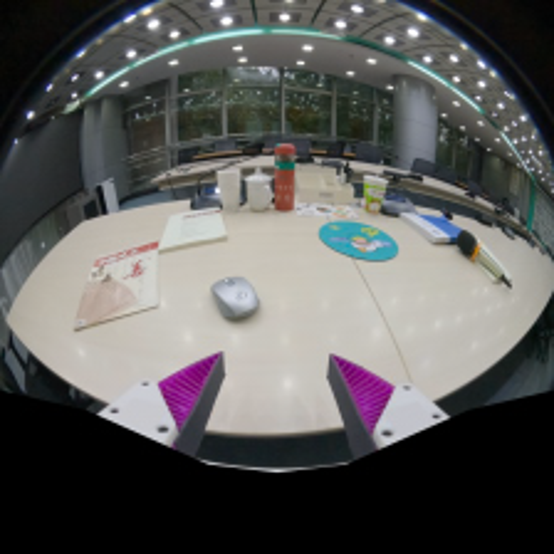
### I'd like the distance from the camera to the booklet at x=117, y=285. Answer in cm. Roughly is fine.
37 centimetres

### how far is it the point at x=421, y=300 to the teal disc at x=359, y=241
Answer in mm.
234 millimetres

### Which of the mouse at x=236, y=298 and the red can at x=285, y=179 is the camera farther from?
the red can

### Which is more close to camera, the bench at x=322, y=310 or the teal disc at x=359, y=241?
the bench

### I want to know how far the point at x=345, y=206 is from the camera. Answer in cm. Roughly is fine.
76 centimetres

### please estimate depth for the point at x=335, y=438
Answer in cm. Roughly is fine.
75 centimetres

